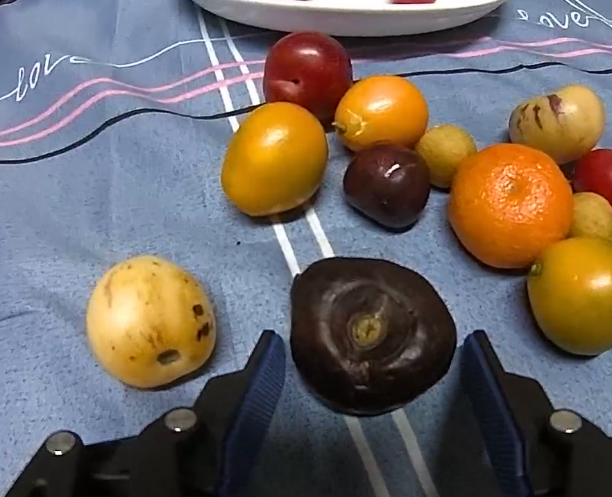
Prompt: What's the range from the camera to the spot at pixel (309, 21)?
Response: Estimated at 0.20 meters.

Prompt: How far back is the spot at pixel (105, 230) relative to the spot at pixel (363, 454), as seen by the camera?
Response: It's 0.05 meters farther away.

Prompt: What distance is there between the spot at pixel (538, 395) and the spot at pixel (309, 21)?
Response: About 0.20 meters apart.

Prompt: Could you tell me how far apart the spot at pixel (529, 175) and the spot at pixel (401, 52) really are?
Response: It comes to 0.13 meters.

